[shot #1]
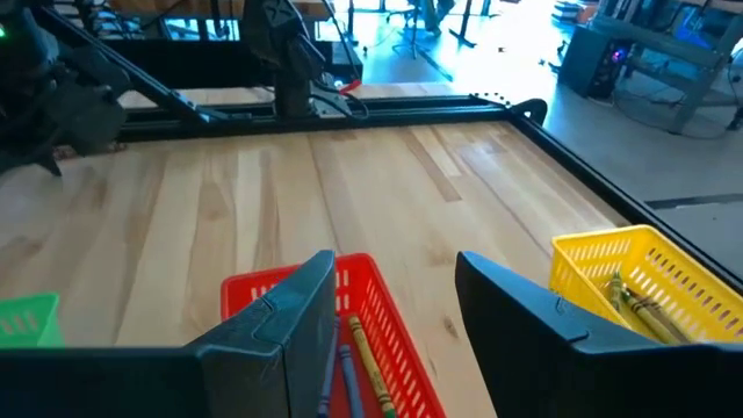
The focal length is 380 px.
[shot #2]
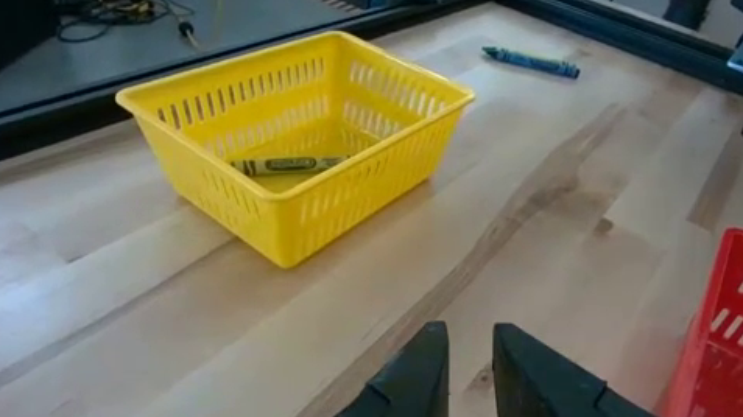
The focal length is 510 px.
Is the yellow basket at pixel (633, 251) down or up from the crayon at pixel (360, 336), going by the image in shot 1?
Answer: up
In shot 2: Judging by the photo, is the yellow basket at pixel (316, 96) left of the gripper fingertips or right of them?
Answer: left
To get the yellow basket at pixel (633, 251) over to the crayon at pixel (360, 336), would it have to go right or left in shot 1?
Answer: left
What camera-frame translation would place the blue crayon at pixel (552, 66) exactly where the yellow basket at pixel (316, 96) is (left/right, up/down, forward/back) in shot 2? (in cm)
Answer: 19.1 left / 7.6 down / 14.6 back
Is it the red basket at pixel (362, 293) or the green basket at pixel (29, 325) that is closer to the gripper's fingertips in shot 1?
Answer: red basket
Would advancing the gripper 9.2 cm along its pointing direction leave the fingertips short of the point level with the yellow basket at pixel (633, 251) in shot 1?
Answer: yes
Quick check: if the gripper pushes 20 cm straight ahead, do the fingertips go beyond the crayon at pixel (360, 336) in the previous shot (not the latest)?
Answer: yes
